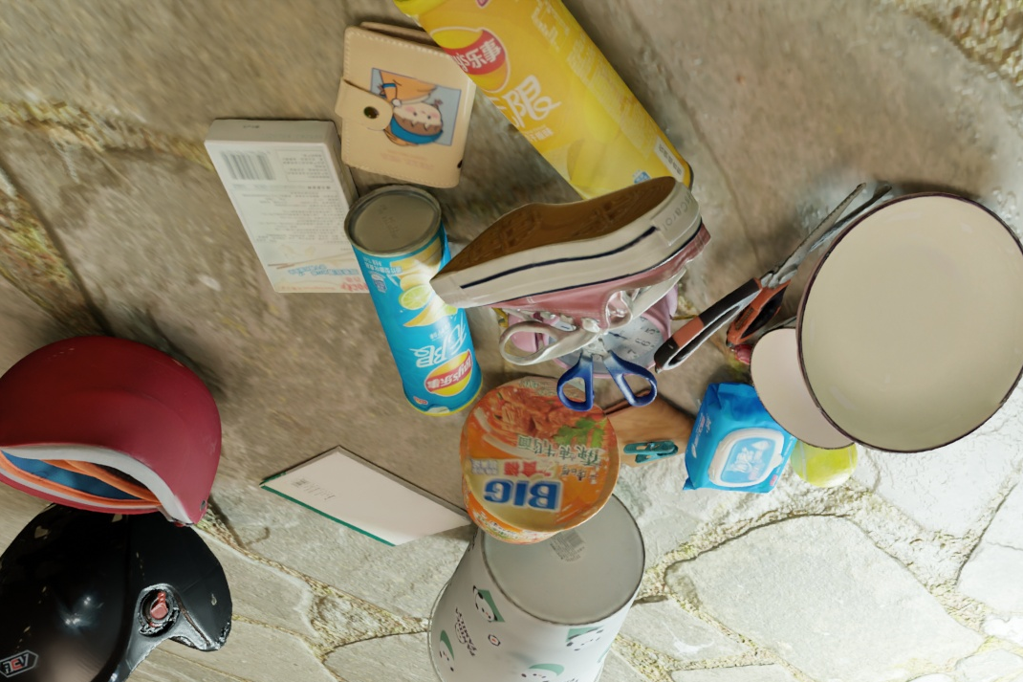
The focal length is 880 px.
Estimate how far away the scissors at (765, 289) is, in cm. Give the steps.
Opposite edges: (658, 371), (892, 186)
Physical size across the view ≈ 22.6 cm
Size in the image = √((892 − 658)² + (371 − 186)²) = 298 px
Distance = focal length × physical size ÷ size in the image = 880 × 22.6 ÷ 298 = 66.7 cm
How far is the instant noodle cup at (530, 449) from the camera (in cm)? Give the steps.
Opposite edges: (535, 376), (535, 543)
Physical size across the view ≈ 16.1 cm
Size in the image = 543 − 376 = 167 px
Distance = focal length × physical size ÷ size in the image = 880 × 16.1 ÷ 167 = 84.8 cm
